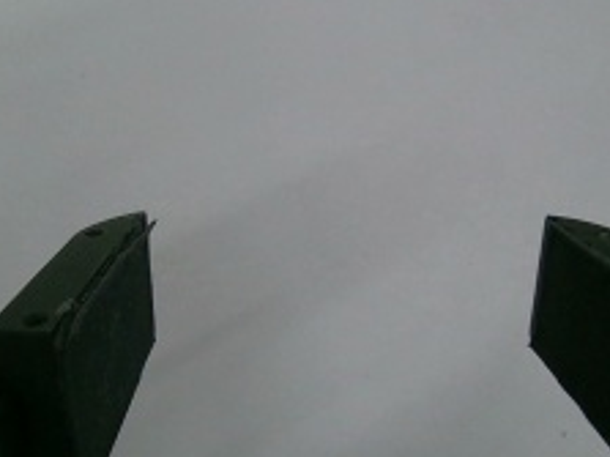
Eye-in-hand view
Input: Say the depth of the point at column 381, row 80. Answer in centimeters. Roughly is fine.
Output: roughly 19 cm
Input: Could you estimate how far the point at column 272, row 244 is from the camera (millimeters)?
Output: roughly 166 mm
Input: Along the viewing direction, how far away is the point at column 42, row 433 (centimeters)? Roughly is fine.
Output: roughly 7 cm
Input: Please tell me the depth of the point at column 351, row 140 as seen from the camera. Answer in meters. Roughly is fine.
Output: roughly 0.18 m
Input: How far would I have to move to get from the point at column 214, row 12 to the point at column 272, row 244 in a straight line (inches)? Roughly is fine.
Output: roughly 3 in
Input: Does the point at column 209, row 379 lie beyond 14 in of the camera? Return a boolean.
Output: false
